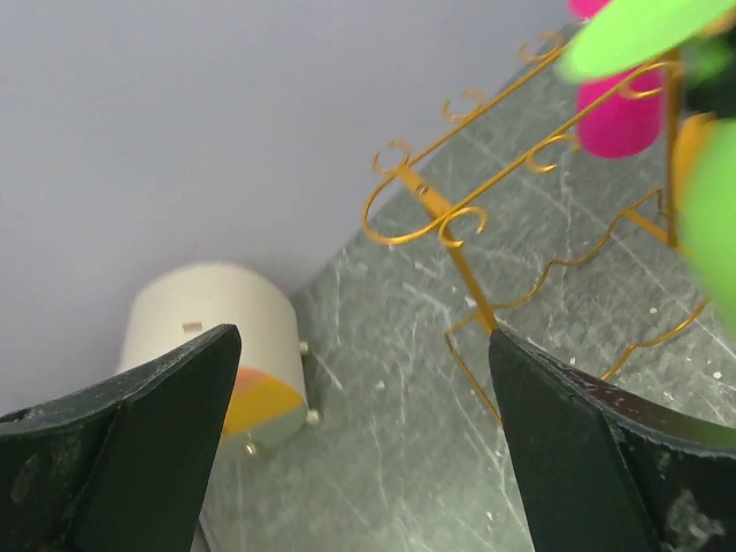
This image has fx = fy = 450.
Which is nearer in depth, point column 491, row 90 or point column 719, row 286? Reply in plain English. Of point column 491, row 90 and point column 719, row 286, nearest the camera position is point column 719, row 286.
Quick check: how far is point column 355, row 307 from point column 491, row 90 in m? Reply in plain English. A string stretched from point column 355, row 307 to point column 491, row 90 would measure 0.514 m.
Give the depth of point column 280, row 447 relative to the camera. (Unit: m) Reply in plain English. The distance between the camera and point column 280, row 447 comes out to 0.671 m.
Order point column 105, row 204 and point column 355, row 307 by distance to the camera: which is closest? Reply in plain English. Of point column 355, row 307 and point column 105, row 204, the one nearer the lens is point column 105, row 204.
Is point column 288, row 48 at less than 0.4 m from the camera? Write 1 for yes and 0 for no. 0
